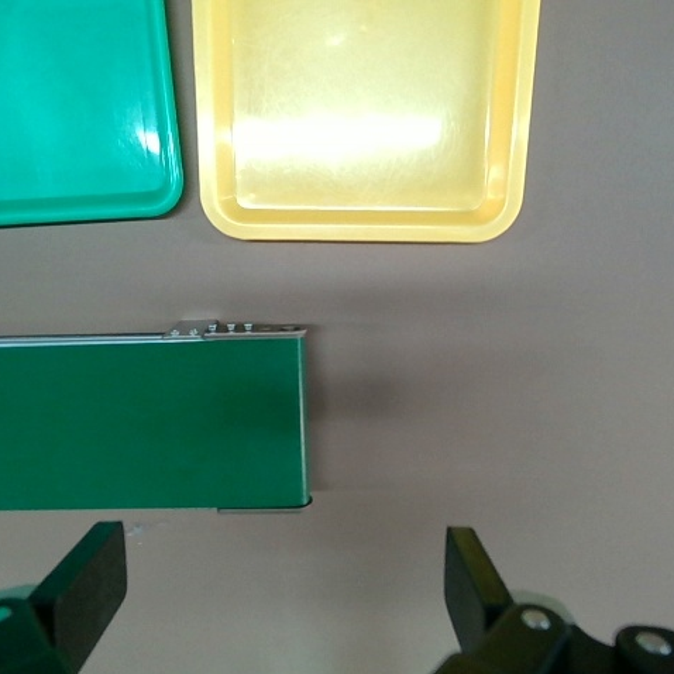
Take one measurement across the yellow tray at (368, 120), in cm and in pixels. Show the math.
Physical size ≈ 26.3 cm
Opposite edges: (199, 121), (528, 121)
Size in pixels = 528 - 199 = 329 px
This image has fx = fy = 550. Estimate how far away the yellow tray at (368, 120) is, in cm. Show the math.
Distance = focal length · physical size / size in pixels = 550 · 26.3 / 329 = 44.0 cm
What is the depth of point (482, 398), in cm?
51.5
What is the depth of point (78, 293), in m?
0.498
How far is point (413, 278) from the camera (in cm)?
48.9
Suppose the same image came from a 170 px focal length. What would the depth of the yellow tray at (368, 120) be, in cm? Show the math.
Distance = focal length · physical size / size in pixels = 170 · 26.3 / 329 = 13.6 cm
